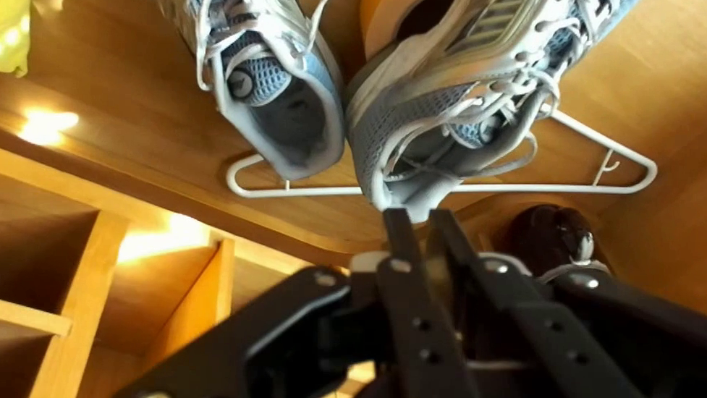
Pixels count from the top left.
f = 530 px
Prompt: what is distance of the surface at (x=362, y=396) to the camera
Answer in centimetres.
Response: 9.0

